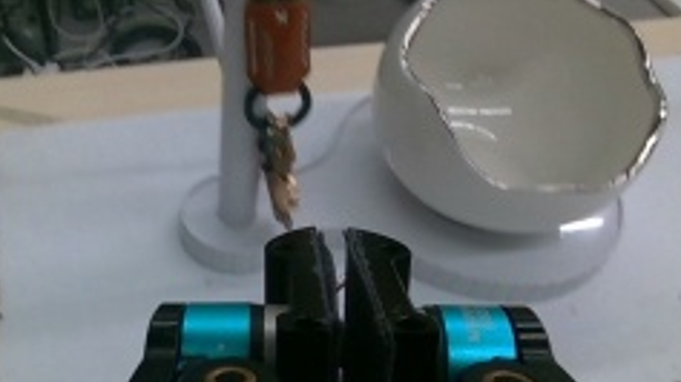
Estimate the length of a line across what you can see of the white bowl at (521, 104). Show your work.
True size ≈ 13.1 cm
Opposite edges: (433, 209), (592, 1)
Apparent size = √((592 − 433)² + (209 − 1)²) = 262 px
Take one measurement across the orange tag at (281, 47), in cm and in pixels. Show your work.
True size ≈ 2.2 cm
Opposite edges: (248, 47), (308, 47)
Apparent size = 308 − 248 = 60 px
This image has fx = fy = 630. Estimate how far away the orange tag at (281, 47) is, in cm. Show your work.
Distance from the camera = focal length × true size / apparent size = 630 × 2.2 / 60 = 23.1 cm
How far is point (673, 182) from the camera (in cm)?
39.5
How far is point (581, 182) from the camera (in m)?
0.318
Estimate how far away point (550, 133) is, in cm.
34.2
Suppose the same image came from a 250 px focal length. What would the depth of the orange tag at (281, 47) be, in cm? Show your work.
Distance from the camera = focal length × true size / apparent size = 250 × 2.2 / 60 = 9.2 cm
